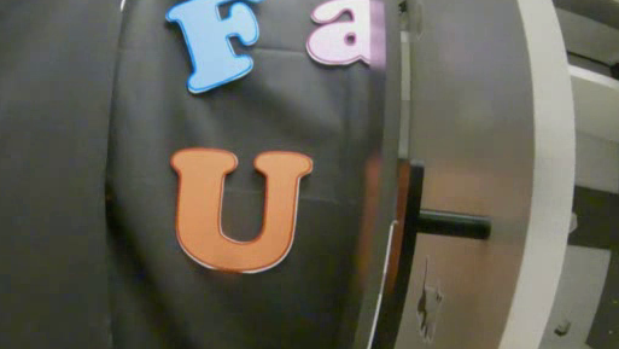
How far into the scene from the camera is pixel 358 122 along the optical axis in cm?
87.5

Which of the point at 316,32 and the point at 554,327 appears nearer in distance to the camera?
the point at 554,327

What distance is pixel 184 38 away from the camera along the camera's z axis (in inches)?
35.84

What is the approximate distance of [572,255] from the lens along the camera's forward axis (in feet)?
1.845

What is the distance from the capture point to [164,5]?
3.029ft

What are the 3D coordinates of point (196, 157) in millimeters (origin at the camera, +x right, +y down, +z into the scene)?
(-263, -49, 877)

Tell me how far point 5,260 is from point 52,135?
311mm

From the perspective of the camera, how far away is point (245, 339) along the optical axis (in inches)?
33.46

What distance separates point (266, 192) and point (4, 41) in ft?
2.282

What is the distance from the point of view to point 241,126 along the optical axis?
888mm

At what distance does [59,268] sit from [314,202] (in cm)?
59.3

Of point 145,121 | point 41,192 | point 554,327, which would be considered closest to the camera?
point 554,327

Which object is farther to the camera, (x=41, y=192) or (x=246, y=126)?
(x=246, y=126)

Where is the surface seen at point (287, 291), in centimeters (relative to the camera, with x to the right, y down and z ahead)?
(-4.6, 30.8, 85.9)

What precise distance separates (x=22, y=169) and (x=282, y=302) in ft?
2.205

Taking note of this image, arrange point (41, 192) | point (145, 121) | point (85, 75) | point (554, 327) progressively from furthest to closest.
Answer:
point (145, 121) → point (85, 75) → point (41, 192) → point (554, 327)

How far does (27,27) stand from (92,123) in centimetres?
30.7

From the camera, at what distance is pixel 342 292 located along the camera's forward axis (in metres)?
0.859

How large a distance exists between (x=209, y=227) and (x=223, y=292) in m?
0.182

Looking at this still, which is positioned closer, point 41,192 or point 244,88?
point 41,192

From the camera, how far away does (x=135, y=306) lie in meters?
0.843

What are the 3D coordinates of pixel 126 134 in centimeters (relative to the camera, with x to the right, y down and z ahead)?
(-44.3, -12.4, 87.0)

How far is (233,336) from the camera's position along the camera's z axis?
33.47 inches
